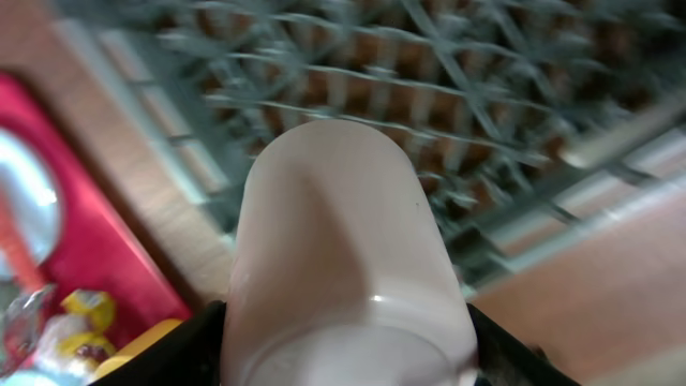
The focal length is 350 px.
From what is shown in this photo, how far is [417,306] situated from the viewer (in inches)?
2.77

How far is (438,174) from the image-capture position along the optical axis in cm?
32.6

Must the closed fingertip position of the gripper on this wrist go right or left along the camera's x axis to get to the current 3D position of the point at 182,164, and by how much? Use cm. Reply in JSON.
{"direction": "left", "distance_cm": 11.7}

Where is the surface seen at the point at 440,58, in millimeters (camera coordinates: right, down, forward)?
(85, -113, 293)

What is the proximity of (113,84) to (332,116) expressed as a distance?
173 millimetres

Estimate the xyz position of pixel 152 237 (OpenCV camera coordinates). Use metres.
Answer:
(-0.213, 0.052, 0.394)

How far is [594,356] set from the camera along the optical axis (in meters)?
0.357

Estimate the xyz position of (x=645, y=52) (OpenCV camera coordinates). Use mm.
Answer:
(245, -112, 275)

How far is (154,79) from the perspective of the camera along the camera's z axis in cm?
28.4

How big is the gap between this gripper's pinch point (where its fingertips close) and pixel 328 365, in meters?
0.024

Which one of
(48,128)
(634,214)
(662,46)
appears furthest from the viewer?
(48,128)

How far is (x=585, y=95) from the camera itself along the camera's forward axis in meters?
0.289

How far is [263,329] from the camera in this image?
0.067 m

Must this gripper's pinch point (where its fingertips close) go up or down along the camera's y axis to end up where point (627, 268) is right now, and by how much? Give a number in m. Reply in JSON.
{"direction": "down", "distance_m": 0.039}

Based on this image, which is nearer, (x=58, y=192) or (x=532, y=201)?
(x=532, y=201)

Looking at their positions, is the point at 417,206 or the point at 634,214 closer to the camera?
the point at 417,206

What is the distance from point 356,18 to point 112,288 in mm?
410

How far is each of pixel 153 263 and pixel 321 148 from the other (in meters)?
0.371

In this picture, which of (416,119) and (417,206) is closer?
(417,206)

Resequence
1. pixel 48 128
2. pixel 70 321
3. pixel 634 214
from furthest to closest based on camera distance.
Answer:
pixel 70 321 → pixel 48 128 → pixel 634 214

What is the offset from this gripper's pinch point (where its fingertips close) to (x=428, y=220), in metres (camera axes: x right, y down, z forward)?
(0.025, -0.027, 0.003)

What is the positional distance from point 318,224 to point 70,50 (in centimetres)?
41.7

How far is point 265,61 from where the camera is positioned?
314 millimetres

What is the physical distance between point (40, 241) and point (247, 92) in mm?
319

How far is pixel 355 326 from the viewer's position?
68 millimetres

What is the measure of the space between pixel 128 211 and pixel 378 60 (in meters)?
0.318

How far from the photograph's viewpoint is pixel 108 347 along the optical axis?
41.1 cm
